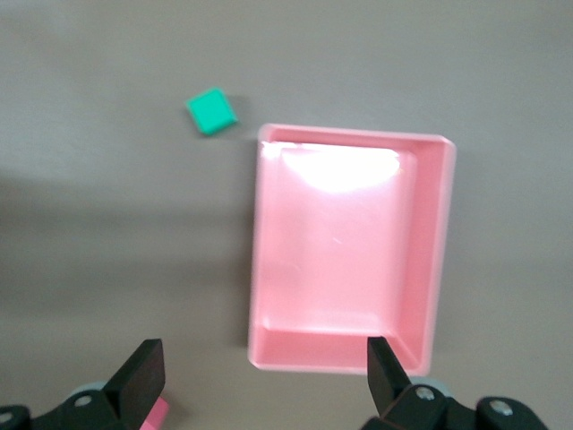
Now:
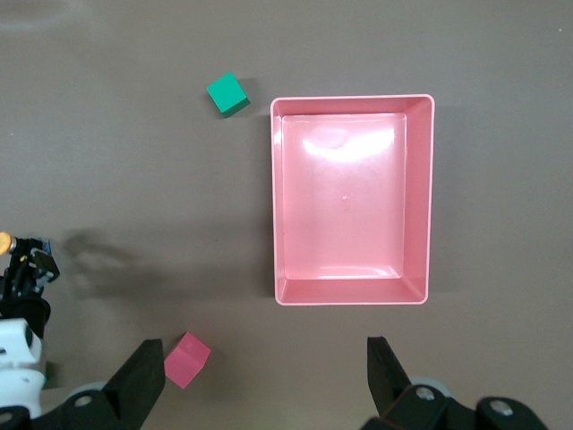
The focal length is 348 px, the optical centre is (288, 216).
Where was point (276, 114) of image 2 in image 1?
[267, 139]
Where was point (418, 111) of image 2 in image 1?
[429, 153]
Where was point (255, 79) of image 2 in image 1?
[246, 97]
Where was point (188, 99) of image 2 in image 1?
[165, 113]
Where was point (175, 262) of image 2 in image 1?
[134, 301]
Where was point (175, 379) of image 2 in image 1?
out of view
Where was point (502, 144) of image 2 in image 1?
[516, 196]
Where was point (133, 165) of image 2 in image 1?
[93, 183]
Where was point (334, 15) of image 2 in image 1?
[342, 34]
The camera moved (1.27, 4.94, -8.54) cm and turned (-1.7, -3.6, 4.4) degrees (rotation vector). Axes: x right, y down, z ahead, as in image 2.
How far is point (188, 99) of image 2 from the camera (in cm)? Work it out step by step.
Same point in image 1: (165, 113)
Lens distortion: small
With the camera's turn undone = (165, 113) rotated by (1.7, 3.6, -4.4) degrees = (180, 113)
Shift in y = 113 - 99 = 14 px
Pixels from centre = 113 - 216 = -103 px
Depth = (focal length * move down - pixels from centre * move ahead) / shift = (348 * 4.94 - (-103) * (-8.54)) / 14 = (1719.12 - 879.62) / 14 = 839.5 / 14 = 60.0 cm
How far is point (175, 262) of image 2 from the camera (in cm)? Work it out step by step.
Same point in image 1: (134, 301)
Lens distortion: small
With the camera's turn undone = (134, 301) rotated by (1.7, 3.6, -4.4) degrees = (167, 299)
Shift in y = 299 - 262 = 37 px
Pixels from centre = 299 - 216 = 83 px
Depth = (focal length * move down - pixels from centre * move ahead) / shift = (348 * 4.94 - 83 * (-8.54)) / 37 = (1719.12 - (-708.82)) / 37 = 2427.94 / 37 = 65.6 cm
